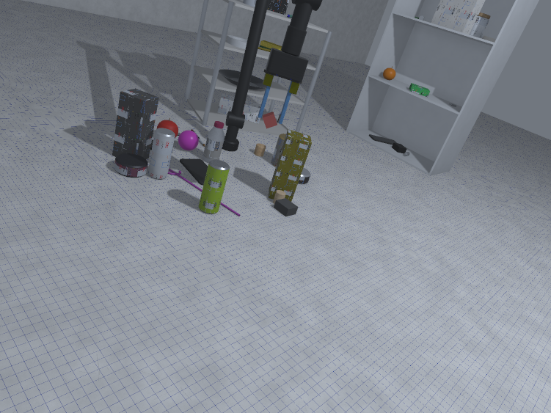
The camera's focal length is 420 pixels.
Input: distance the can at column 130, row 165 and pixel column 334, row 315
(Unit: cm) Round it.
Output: 65 cm
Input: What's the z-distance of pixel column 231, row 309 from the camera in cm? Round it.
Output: 80 cm
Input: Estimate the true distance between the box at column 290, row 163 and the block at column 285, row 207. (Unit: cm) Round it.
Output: 13 cm
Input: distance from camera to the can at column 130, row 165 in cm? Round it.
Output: 111 cm
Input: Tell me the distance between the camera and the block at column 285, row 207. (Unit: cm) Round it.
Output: 118 cm
